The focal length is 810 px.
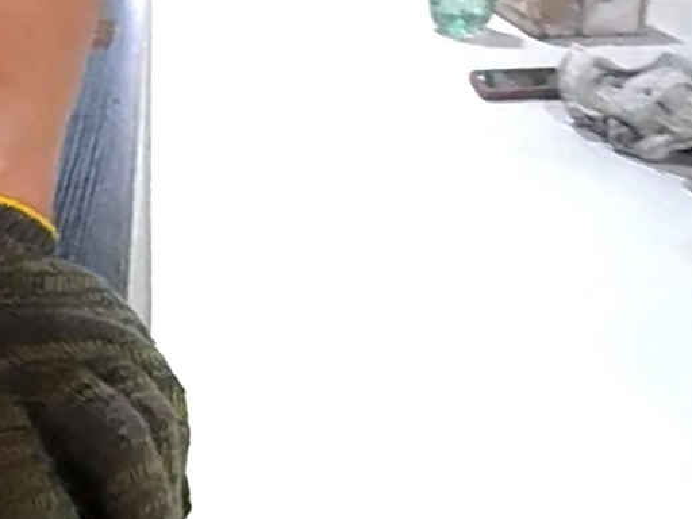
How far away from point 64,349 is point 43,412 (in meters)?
0.026

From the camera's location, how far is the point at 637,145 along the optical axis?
672 mm

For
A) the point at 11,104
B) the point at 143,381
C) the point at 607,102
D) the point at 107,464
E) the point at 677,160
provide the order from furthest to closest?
the point at 607,102 > the point at 677,160 > the point at 11,104 > the point at 143,381 > the point at 107,464

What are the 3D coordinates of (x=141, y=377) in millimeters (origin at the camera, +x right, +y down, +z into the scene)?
(-71, 41, 288)

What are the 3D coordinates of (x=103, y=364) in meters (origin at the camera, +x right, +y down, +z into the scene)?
(-0.084, 0.036, 0.286)

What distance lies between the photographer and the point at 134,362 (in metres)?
0.292

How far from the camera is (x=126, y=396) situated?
0.895ft

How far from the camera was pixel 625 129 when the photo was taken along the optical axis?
69.2 cm

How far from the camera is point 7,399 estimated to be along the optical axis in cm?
25.8

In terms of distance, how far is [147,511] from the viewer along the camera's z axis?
0.815ft

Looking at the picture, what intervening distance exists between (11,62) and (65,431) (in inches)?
6.19

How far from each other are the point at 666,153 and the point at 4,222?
52.1cm

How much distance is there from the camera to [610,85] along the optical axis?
733 mm

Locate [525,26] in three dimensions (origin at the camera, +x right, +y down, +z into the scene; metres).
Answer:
(0.238, -0.309, 1.047)

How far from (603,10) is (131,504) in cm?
97.1

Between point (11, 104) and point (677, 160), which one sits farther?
point (677, 160)

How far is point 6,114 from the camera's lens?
0.326m

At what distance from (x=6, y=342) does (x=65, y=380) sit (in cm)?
2.3

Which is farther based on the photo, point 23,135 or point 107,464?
point 23,135

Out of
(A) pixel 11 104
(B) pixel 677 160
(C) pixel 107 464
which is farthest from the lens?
(B) pixel 677 160

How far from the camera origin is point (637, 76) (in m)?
0.729

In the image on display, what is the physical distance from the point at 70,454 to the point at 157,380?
1.76 inches

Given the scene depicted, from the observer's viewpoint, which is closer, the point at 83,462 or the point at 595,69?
the point at 83,462
